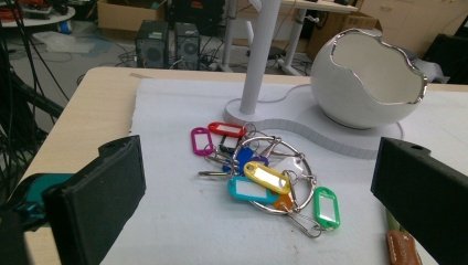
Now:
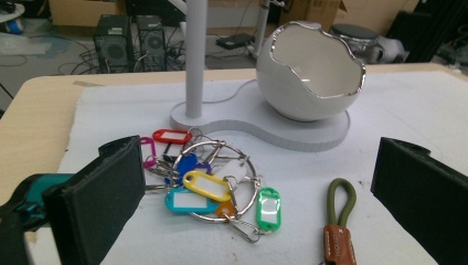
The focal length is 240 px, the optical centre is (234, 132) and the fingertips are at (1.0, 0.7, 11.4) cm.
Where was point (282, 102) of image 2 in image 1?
[336, 106]
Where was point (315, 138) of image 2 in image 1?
[368, 145]
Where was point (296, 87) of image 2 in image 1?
[355, 91]
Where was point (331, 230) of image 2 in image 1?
[395, 235]
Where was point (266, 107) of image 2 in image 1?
[317, 111]
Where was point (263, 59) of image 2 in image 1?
[321, 62]
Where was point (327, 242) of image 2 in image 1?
[392, 248]
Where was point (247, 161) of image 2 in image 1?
[303, 160]
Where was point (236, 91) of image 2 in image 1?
[286, 93]
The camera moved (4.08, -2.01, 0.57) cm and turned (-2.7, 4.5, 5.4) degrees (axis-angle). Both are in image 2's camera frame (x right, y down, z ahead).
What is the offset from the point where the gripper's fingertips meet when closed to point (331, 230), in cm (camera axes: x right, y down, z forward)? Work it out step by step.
Same point in image 1: (395, 235)
Lens distortion: small
Corrected for the turn = (395, 235) rotated by (2.7, -4.5, -5.4) degrees = (374, 204)
Parallax in x = 374 - 331 = 43 px
Pixels from centre = 374 - 234 = 140 px
Depth = (focal length * move right - pixels from centre * move ahead) / parallax = (240 * 4.08 - 140 * 0.57) / 43 = (979.2 - 79.8) / 43 = 899.4 / 43 = 20.9 cm
Right of the camera: about 8.6 cm
Down from the camera: about 8.6 cm
From the fingertips = (right, down, depth) - fingertips = (8.6, 8.6, 20.9) - (1.0, 0.7, 11.4) = (7.6, 7.9, 9.5) cm
Between the fingers? no
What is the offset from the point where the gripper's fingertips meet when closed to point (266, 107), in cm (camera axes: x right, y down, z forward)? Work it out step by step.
Same point in image 1: (317, 111)
Lens distortion: small
Corrected for the turn = (317, 111) rotated by (2.7, -4.5, -5.4) degrees = (294, 93)
Parallax in x = 294 - 266 = 28 px
Pixels from centre = 294 - 234 = 60 px
Depth = (focal length * move right - pixels from centre * move ahead) / parallax = (240 * 4.08 - 60 * 0.57) / 28 = (979.2 - 34.2) / 28 = 945 / 28 = 33.8 cm
Right of the camera = (x - centre x) * depth / focal length = (266 - 234) * 33.8 / 240 = 4.5 cm
Down from the camera = (y - centre y) * depth / focal length = (107 - 132) * 33.8 / 240 = -3.5 cm
From the fingertips = (right, down, depth) - fingertips = (4.5, -3.5, 33.8) - (1.0, 0.7, 11.4) = (3.5, -4.2, 22.4) cm
Between the fingers? no
